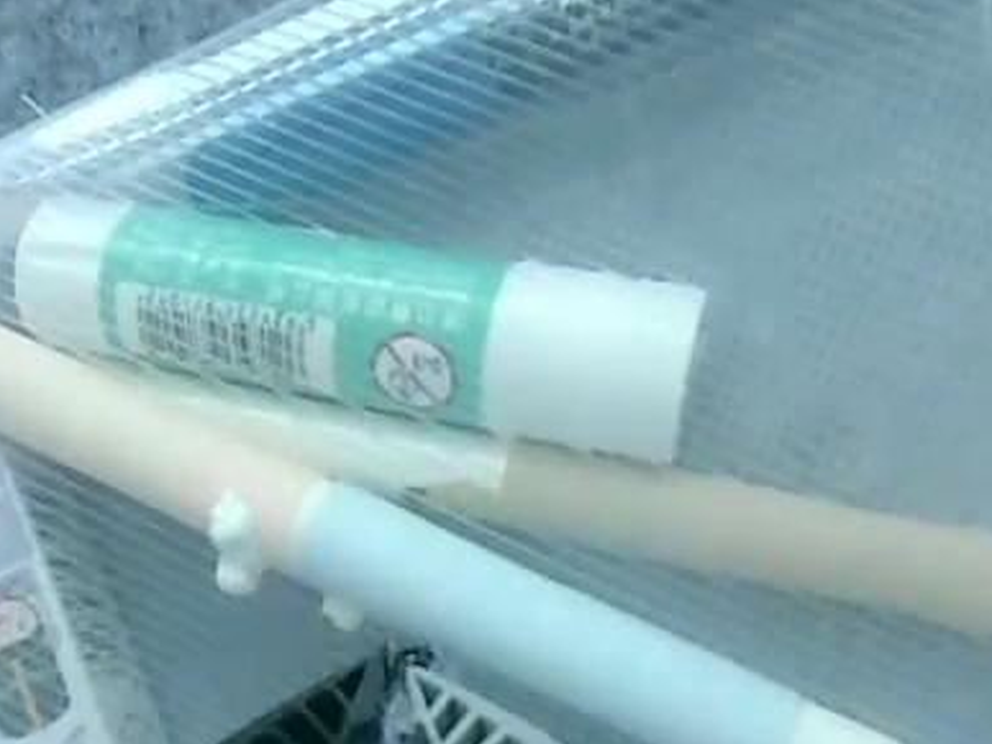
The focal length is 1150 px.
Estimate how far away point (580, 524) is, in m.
0.148
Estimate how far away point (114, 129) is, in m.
0.166
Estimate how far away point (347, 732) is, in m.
0.116
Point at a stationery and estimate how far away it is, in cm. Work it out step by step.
Location: (352, 355)
Edge pixels: (13, 264), (685, 377)
Size in pixels = sqrt((685 - 13)^2 + (377 - 264)^2) = 681 px
Real size ≈ 9.6 cm
Depth = focal length * real size / size in pixels = 1150 * 9.6 / 681 = 16.2 cm
